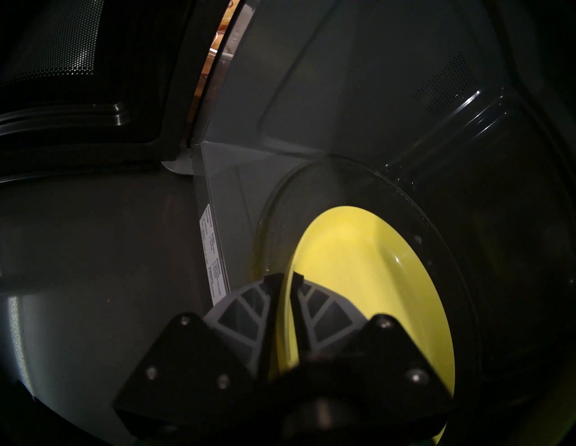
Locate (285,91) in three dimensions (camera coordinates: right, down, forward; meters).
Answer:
(0.000, -0.096, 0.161)

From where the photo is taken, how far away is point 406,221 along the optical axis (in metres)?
0.29

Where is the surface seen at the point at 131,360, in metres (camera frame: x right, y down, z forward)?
(-0.095, 0.089, 0.115)

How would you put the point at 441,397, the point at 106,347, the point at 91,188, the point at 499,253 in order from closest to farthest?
the point at 441,397 → the point at 106,347 → the point at 91,188 → the point at 499,253

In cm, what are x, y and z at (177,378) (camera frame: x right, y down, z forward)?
(-2.9, 4.4, 5.2)

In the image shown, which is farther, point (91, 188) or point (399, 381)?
point (91, 188)

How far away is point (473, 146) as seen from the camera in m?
0.27

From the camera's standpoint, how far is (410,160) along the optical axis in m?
0.32

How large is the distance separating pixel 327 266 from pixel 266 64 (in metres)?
0.15

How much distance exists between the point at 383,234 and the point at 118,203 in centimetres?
23.2

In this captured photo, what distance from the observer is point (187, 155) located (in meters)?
0.19

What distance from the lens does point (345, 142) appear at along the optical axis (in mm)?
246

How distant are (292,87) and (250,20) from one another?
0.192ft

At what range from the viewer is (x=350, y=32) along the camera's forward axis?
13.1 centimetres

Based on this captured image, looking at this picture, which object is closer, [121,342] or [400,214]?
[121,342]

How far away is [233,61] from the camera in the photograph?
12.7cm

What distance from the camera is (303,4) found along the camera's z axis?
0.348ft

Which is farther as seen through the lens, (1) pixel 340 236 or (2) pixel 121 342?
(1) pixel 340 236

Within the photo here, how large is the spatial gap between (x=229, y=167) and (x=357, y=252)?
0.13 metres

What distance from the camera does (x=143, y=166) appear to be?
0.18 meters

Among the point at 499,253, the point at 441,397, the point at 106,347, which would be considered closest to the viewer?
the point at 441,397

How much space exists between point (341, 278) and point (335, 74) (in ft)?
0.53

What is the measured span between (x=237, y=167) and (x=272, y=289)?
0.11 m
